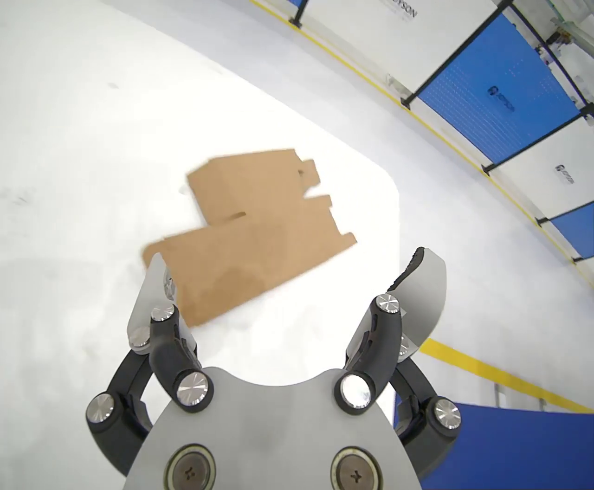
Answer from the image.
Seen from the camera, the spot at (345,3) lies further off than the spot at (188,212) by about 157.2 centimeters.
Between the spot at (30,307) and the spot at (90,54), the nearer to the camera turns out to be the spot at (30,307).
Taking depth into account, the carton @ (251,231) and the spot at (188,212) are 6.6 centimeters apart.
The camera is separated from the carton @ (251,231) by 24.0 centimeters.
